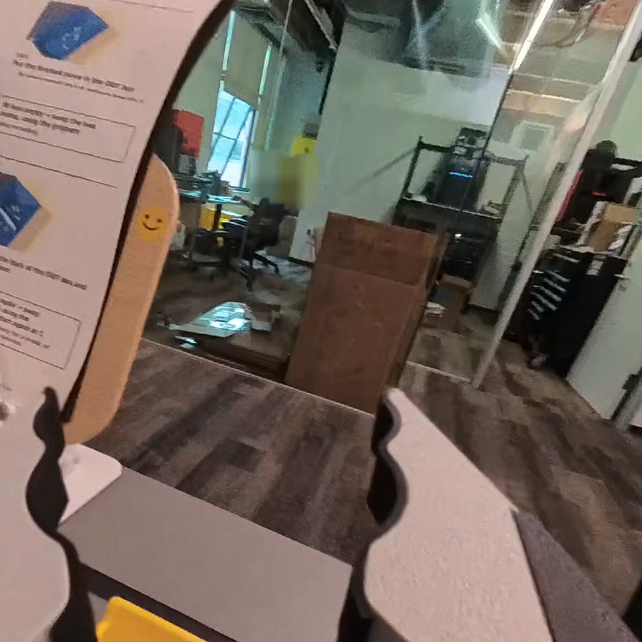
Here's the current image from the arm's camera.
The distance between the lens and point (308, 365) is 112.3 inches.
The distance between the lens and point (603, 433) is 143.4 inches.
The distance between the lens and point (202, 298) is 173.6 inches.
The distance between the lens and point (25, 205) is 14.9 inches.
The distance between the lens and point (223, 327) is 127.6 inches.
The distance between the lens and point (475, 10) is 229.4 inches.
